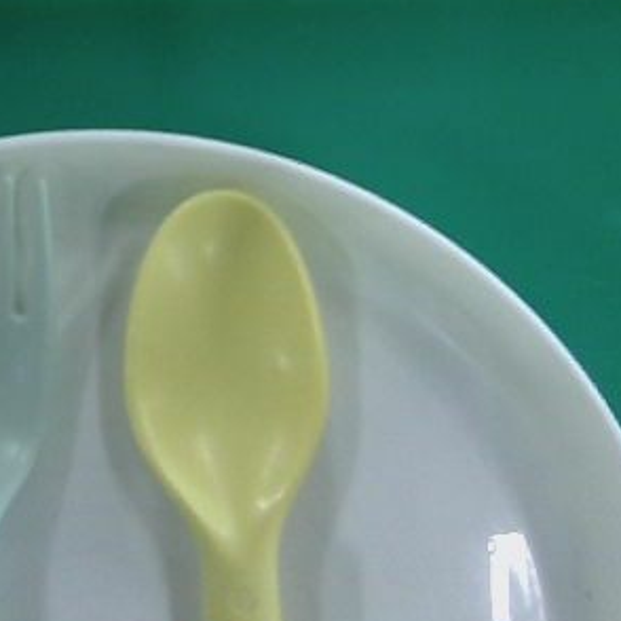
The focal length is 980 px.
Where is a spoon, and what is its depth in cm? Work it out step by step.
Location: (227, 360)
Edges: (136, 438), (320, 438)
Apparent size = 320 - 136 = 184 px
True size ≈ 3.0 cm
Depth = focal length × true size / apparent size = 980 × 3.0 / 184 = 16.0 cm
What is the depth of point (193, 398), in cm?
15.8
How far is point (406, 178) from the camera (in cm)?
17.5
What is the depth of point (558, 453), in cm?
16.1
